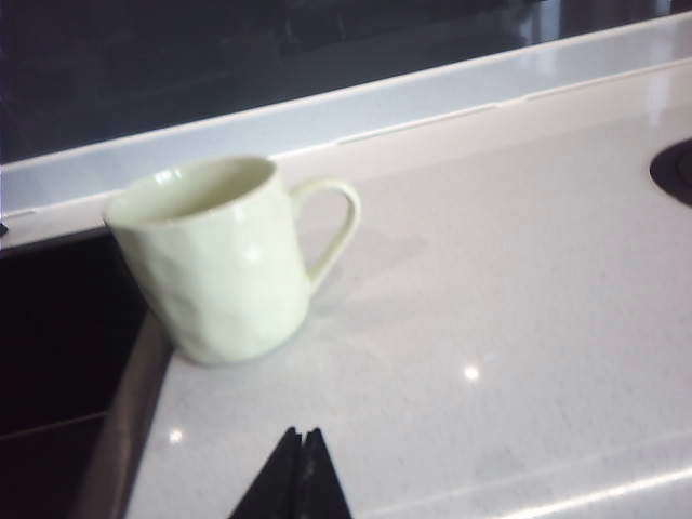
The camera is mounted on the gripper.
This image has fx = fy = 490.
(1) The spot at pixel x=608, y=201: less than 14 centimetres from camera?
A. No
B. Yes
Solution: A
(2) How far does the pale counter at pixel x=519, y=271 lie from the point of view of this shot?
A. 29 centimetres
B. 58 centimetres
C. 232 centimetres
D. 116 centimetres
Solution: A
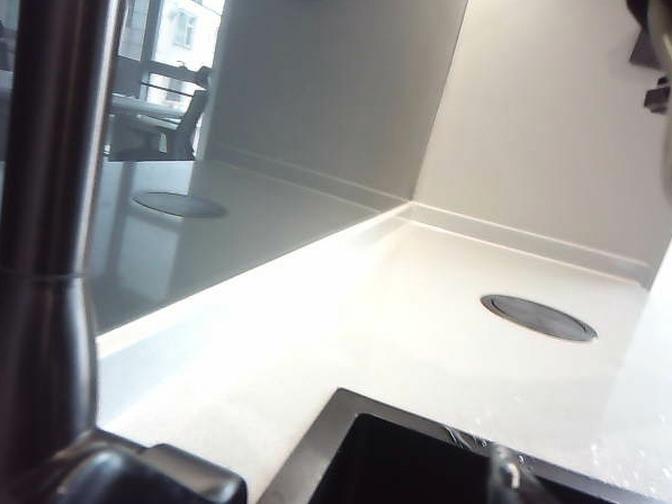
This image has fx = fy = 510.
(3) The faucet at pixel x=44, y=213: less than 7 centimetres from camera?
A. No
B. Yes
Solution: A
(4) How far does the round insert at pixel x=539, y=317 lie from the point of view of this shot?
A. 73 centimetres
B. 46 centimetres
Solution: A
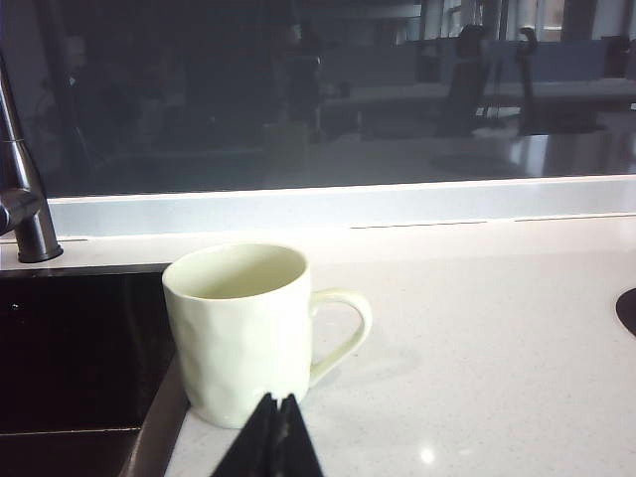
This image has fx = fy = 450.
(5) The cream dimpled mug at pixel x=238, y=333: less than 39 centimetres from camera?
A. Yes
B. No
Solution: A
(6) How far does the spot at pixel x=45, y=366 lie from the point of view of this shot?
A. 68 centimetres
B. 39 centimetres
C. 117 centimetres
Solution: B
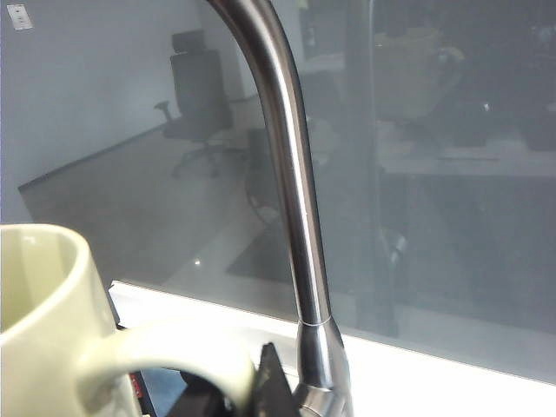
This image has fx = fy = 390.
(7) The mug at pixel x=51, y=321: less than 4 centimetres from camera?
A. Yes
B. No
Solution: B
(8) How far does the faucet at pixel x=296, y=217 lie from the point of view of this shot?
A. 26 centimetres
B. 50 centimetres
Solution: A
